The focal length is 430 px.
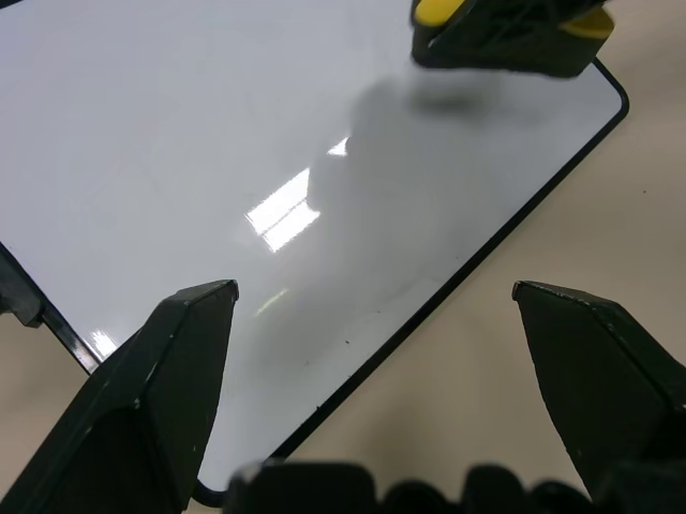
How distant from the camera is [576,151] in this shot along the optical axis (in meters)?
0.202

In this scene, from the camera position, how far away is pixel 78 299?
0.445 feet

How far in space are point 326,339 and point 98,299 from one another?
78mm

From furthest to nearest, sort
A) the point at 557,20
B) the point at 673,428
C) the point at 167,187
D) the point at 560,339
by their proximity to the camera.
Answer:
the point at 167,187, the point at 557,20, the point at 560,339, the point at 673,428

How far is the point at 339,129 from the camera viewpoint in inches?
7.03

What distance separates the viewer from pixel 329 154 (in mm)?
175

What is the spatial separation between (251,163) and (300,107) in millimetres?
34

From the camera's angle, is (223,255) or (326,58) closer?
(223,255)

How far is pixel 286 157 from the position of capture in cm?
17.0

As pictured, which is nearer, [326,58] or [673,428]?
[673,428]

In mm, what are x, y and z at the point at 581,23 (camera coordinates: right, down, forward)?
(77, -76, 134)

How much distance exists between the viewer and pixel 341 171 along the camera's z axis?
6.83 inches

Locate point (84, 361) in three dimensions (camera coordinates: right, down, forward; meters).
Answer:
(-0.081, 0.032, 0.131)

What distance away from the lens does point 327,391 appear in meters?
0.150

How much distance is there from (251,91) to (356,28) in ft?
0.199

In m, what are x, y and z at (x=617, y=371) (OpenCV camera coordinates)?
(0.044, 0.018, 0.067)

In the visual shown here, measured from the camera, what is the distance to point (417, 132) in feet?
0.606

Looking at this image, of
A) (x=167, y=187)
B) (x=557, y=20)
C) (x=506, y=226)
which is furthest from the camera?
(x=506, y=226)

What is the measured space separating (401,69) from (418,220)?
0.241ft

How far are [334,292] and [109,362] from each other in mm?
101

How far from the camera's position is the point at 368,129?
18.1 centimetres

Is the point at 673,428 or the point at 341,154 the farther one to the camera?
the point at 341,154
